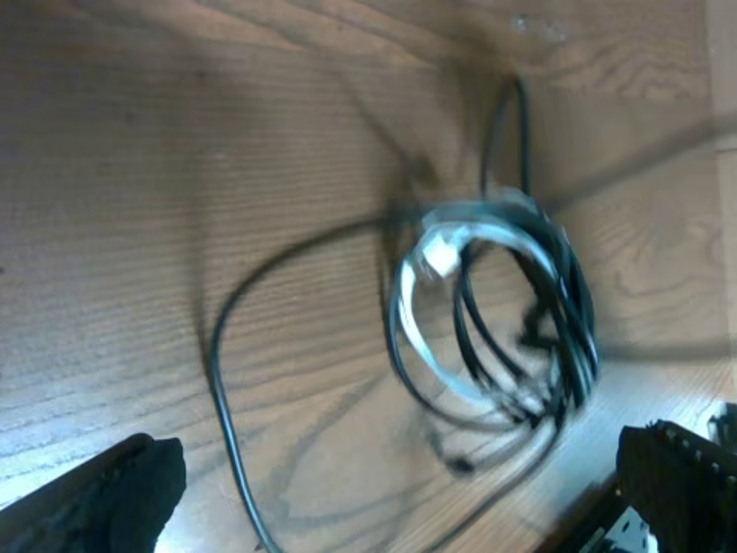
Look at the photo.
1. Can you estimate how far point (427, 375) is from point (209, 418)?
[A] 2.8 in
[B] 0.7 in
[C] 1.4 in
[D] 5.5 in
[D]
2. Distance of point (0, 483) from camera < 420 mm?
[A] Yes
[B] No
[A]
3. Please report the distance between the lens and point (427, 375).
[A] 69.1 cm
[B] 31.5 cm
[B]
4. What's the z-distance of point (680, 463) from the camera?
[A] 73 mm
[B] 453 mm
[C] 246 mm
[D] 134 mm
[A]
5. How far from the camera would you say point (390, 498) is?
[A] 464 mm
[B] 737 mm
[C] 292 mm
[C]
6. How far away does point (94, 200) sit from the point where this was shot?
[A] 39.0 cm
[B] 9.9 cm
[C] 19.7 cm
[C]
